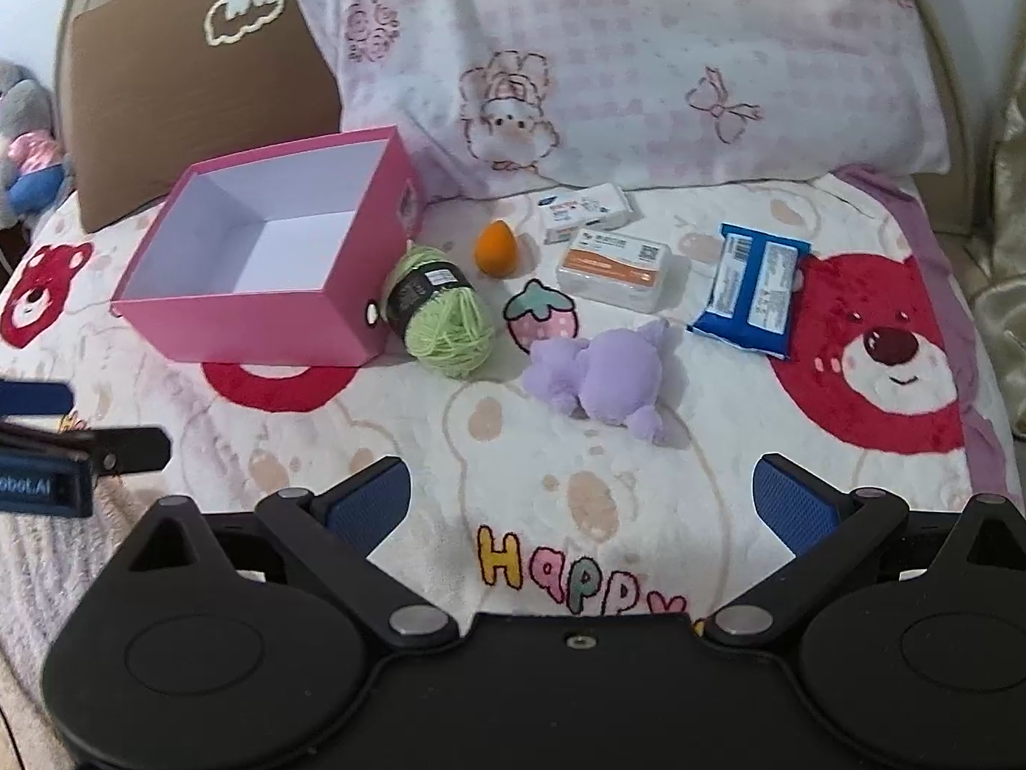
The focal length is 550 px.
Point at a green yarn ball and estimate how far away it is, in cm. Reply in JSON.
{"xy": [443, 317], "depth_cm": 39.3}
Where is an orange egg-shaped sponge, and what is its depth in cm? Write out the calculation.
Location: (496, 247)
Edges: (496, 220), (496, 277)
Size in the image = 277 - 220 = 57 px
Actual size ≈ 5.2 cm
Distance = focal length * actual size / size in the image = 550 * 5.2 / 57 = 50.2 cm
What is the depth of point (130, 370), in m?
0.462
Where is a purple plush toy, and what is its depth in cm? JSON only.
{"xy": [613, 380], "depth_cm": 38.6}
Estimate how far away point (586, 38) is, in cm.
47.3
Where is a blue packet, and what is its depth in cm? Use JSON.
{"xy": [753, 287], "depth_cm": 43.6}
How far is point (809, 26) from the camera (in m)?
0.435
